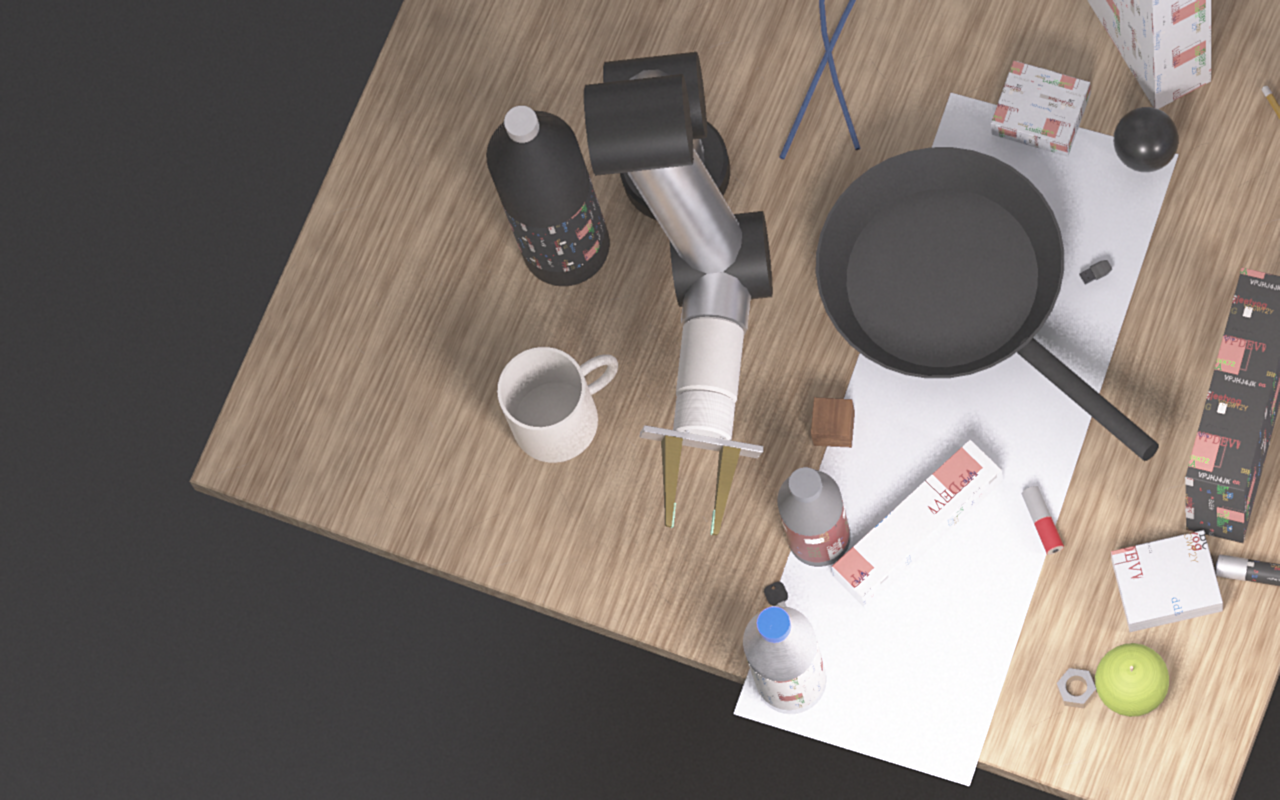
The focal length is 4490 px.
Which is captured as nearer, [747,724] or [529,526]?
[529,526]

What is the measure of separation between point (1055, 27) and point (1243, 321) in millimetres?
442

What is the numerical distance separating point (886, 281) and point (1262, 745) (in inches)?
38.96

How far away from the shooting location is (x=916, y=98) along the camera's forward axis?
4432mm

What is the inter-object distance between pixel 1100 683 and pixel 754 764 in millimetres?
1036

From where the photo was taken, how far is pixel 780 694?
4171 millimetres

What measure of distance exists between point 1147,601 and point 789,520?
34.5 cm

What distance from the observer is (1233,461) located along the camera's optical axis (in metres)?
4.10

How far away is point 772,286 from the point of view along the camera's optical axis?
14.021 feet

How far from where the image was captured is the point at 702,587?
4.29 m

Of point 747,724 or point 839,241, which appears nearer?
point 839,241

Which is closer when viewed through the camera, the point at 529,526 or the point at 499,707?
the point at 529,526

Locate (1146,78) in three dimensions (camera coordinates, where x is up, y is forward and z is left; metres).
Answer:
(0.312, 4.362, -0.492)

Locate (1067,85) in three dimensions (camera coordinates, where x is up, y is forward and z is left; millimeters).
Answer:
(307, 4385, -417)

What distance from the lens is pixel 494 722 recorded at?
5.20 metres

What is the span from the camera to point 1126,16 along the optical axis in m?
4.30

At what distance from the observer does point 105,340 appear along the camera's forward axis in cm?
541.5
